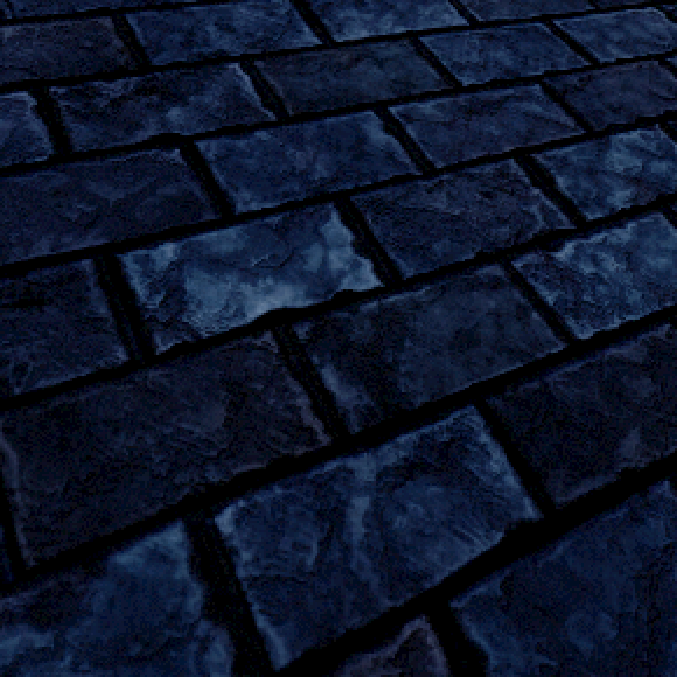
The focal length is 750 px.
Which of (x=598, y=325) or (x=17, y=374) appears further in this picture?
(x=598, y=325)

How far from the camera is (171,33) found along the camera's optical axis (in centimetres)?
131

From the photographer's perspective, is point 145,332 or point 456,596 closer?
point 456,596

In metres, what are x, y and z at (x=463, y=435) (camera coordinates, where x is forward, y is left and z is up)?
(0.97, -0.15, -0.11)

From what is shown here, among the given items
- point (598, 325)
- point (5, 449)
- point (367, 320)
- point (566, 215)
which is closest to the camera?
point (5, 449)

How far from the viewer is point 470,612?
33.5 inches

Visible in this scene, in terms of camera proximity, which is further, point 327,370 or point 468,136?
point 468,136

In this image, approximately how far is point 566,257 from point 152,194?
650 millimetres

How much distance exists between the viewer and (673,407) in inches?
41.8

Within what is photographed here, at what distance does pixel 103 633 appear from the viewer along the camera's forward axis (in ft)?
2.50

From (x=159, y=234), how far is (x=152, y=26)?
1.70 ft

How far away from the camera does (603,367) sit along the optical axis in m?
1.08

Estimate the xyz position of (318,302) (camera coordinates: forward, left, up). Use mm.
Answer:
(1035, 28, 55)

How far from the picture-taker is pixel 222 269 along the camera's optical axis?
3.38ft

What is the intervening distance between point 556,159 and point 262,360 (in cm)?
71

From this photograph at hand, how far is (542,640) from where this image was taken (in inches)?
33.5

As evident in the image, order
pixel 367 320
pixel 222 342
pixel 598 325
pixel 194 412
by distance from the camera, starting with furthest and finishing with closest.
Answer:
1. pixel 598 325
2. pixel 367 320
3. pixel 222 342
4. pixel 194 412

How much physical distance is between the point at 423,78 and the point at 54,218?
2.48 ft

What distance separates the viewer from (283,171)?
45.9 inches

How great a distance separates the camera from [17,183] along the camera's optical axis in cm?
104

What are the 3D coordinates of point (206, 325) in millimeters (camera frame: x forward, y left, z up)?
(975, 171, 22)

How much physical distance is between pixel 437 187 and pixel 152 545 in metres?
0.71

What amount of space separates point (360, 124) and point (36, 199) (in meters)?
0.56
